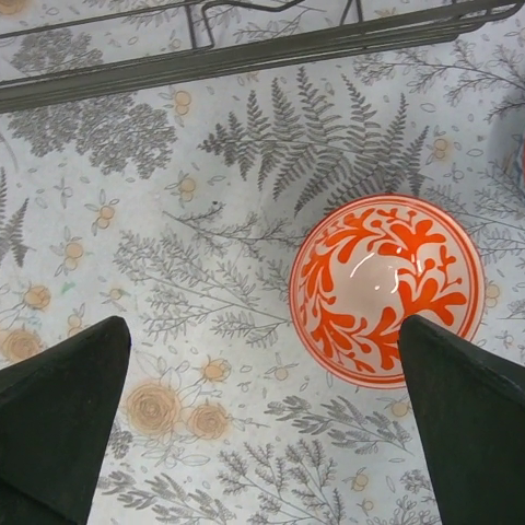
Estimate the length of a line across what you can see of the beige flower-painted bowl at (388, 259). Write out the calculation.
Actual size ≈ 11.5 cm
Opposite edges: (304, 345), (463, 230)
Size in pixels = √((463 - 304)² + (345 - 230)²) = 196 px
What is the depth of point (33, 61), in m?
0.330
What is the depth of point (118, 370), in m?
0.139
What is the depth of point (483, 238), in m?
0.332
